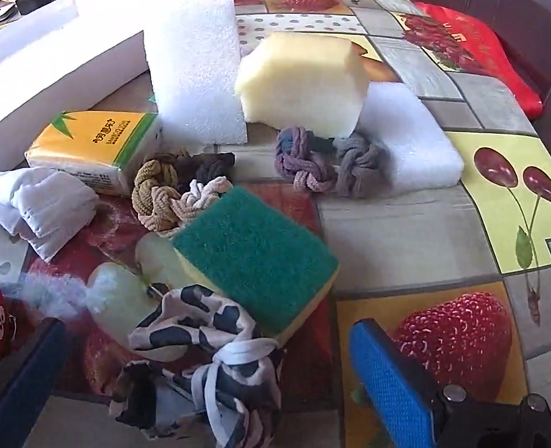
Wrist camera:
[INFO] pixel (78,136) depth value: 16.8 cm.
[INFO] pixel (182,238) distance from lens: 13.4 cm.
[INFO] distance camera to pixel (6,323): 11.6 cm.
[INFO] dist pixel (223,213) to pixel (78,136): 10.4 cm.
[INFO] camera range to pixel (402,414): 7.6 cm.
